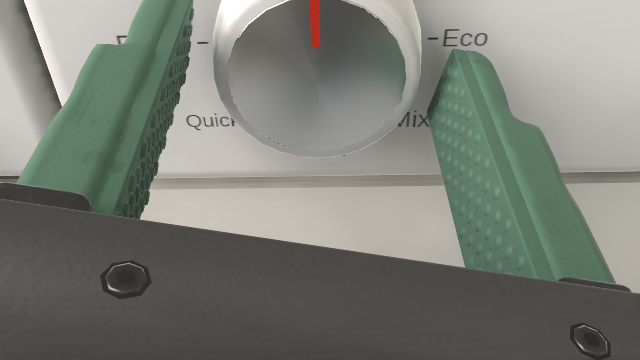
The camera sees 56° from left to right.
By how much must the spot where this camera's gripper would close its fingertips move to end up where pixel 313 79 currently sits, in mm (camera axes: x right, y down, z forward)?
(-1, 7, -10)

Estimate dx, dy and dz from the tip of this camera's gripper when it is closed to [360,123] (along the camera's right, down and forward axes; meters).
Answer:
(0.010, 0.017, -0.002)

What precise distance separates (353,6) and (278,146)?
4.2cm

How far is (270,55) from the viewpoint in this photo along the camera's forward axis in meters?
0.136

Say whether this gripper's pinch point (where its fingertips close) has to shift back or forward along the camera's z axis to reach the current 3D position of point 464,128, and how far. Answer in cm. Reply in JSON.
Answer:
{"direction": "back", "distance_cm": 1.8}

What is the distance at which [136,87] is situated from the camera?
10.5 centimetres

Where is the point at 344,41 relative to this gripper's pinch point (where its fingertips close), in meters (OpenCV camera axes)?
(0.006, 0.000, -0.016)

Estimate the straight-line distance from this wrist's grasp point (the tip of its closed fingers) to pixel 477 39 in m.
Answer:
0.042

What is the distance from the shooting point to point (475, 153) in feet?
0.398

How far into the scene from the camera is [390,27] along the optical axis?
13.2cm

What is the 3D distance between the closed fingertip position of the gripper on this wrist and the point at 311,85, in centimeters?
1.2

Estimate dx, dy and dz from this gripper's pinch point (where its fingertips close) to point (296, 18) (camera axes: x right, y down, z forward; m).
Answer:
(-0.005, -0.004, -0.020)

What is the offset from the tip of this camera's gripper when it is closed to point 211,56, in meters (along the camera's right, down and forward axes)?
(-0.028, -0.002, 0.010)

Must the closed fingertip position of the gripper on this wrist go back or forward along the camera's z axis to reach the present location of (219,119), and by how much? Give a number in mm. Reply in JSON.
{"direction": "forward", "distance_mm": 22}

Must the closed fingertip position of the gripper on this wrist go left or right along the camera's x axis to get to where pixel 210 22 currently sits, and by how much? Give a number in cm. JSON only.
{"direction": "left", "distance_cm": 2.7}

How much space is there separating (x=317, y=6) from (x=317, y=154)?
0.134 feet

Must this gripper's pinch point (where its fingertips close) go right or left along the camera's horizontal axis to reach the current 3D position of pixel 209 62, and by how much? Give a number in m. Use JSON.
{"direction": "left", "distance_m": 0.029}

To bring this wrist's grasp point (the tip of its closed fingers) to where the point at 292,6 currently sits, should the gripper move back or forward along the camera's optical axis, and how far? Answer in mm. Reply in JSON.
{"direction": "back", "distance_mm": 21}

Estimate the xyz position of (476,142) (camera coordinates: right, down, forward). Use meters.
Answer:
(0.032, -0.008, 0.123)

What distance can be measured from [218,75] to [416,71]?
1.81 inches
